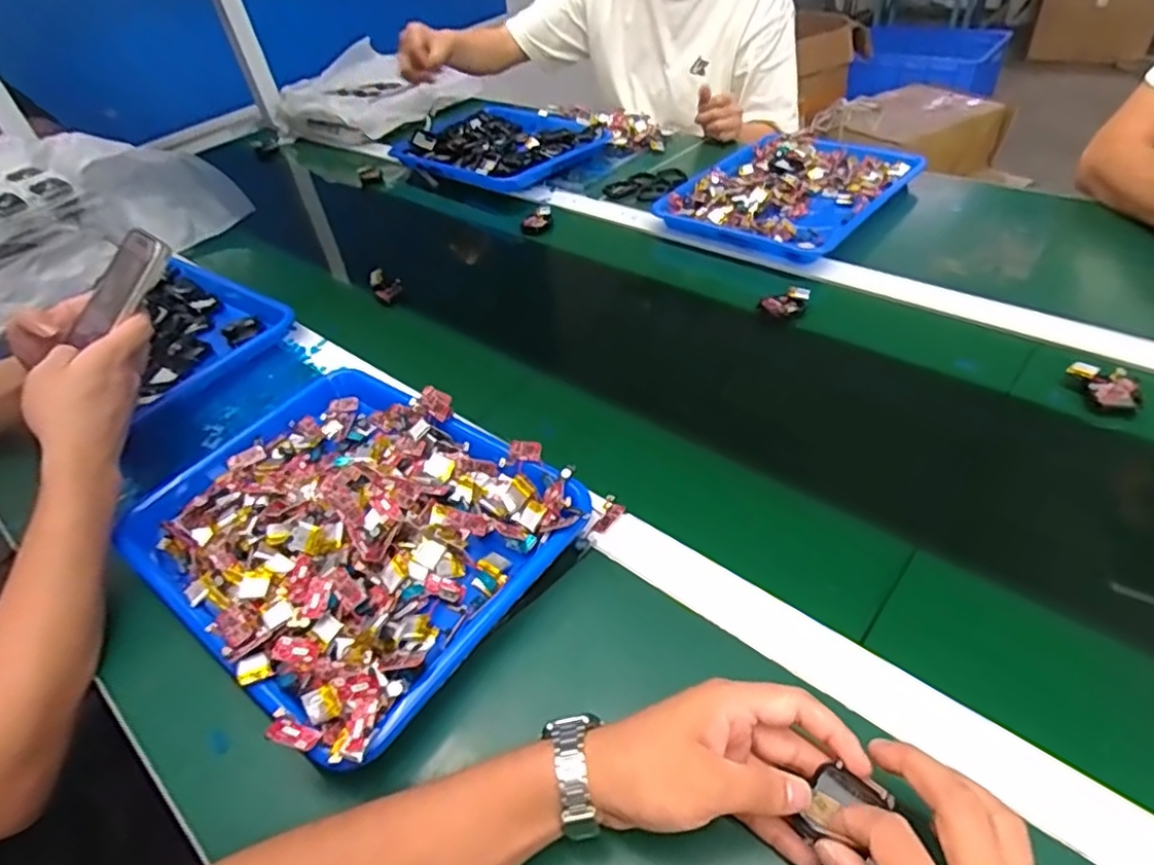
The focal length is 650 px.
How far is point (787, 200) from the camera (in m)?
0.851
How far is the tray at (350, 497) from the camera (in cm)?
51.6
